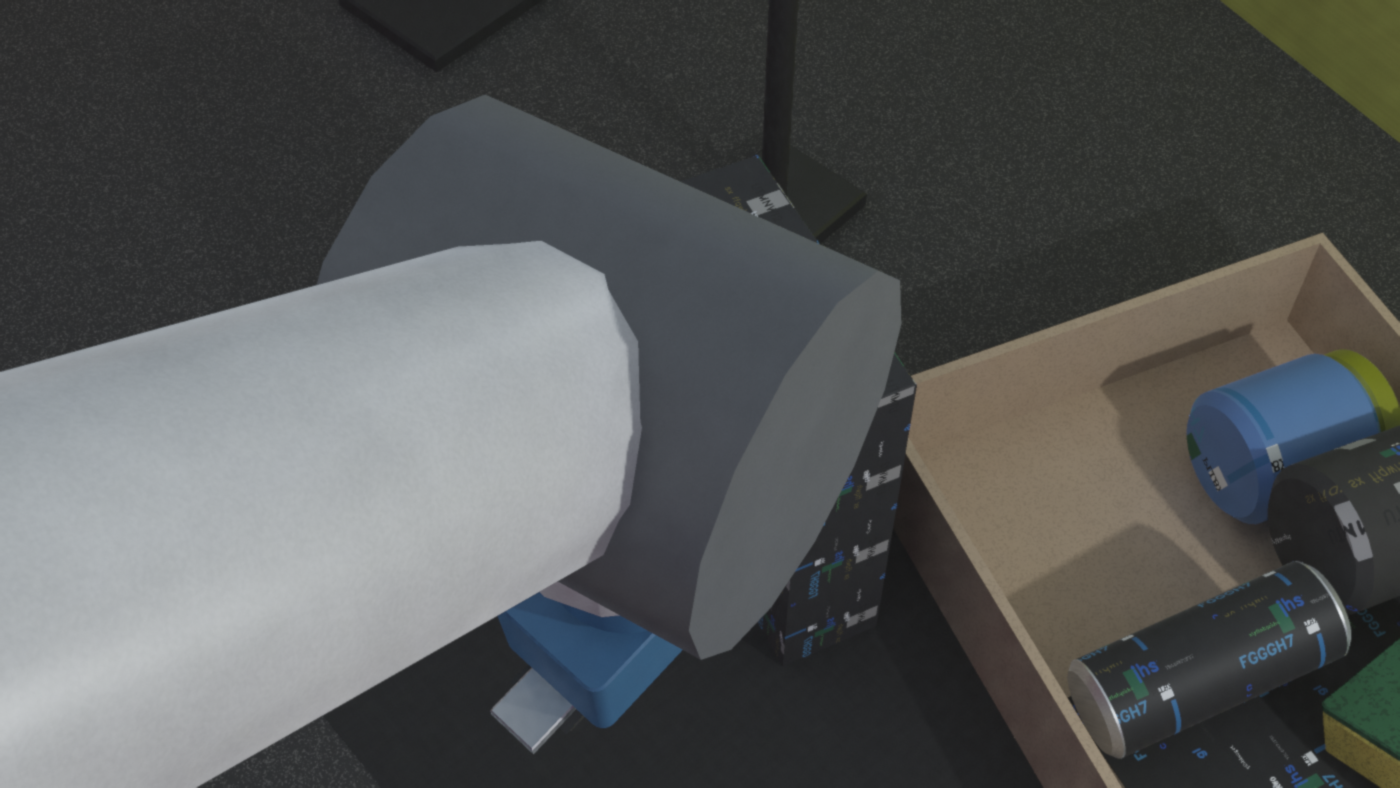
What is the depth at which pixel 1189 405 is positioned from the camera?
104.5cm

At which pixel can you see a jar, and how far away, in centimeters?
(1283, 424), 94.2 centimeters

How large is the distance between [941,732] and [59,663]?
30.12 inches

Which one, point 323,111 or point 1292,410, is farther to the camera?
point 323,111

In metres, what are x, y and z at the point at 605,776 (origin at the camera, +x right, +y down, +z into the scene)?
(-0.049, 0.199, 0.904)

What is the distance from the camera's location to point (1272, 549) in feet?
3.229

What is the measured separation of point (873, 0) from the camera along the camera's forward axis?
126.8 centimetres

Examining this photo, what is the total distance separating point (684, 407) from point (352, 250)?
70 mm

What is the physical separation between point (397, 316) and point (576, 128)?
938 millimetres

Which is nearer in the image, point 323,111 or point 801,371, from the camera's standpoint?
point 801,371

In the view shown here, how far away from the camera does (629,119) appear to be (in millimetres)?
1194

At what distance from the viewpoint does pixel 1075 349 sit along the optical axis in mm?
1006

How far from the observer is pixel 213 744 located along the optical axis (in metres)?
0.223

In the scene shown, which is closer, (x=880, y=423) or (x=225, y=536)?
(x=225, y=536)

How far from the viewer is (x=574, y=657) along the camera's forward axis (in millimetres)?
445

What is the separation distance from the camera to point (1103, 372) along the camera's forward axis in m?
1.040

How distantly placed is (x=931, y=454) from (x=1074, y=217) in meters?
0.221

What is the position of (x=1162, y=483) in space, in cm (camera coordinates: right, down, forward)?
(26.9, 5.2, 101.1)
